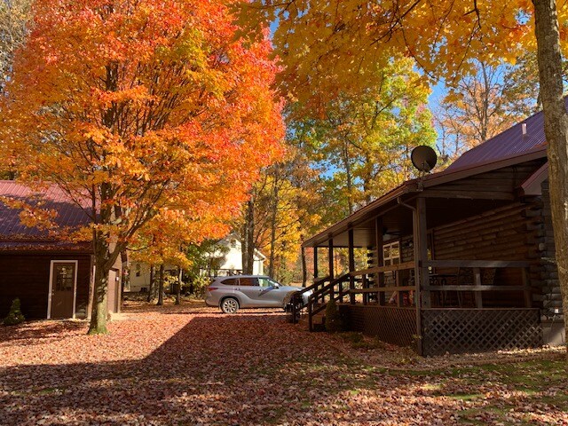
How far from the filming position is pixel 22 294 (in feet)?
60.3

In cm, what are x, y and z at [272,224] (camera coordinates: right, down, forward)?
(-71, 71, 2984)

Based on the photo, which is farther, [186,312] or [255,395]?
[186,312]

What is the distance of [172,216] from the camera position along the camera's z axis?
12.2 m

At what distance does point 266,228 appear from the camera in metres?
34.1

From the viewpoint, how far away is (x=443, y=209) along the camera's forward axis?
11398 millimetres

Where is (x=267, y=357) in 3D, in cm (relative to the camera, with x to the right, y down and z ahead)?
(-32, 284, 912)

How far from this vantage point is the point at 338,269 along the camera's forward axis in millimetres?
52219

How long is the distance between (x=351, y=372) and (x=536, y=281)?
16.0ft

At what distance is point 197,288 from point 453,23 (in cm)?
2920

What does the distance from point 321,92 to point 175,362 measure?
220 inches

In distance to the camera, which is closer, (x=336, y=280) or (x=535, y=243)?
(x=535, y=243)

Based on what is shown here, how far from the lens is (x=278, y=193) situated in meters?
30.6

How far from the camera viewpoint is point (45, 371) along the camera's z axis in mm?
8203

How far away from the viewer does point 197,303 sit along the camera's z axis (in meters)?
30.3

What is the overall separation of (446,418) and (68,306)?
1723cm

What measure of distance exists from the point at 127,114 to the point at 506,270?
10938 millimetres

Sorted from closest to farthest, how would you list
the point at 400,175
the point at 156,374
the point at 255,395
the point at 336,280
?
the point at 255,395
the point at 156,374
the point at 336,280
the point at 400,175

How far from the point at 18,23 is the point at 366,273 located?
26416mm

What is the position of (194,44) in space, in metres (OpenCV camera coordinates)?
(-2.13, -4.01, 11.08)

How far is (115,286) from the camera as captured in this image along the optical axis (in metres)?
21.5

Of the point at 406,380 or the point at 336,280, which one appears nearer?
the point at 406,380

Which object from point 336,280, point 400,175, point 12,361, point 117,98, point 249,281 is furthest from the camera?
point 400,175
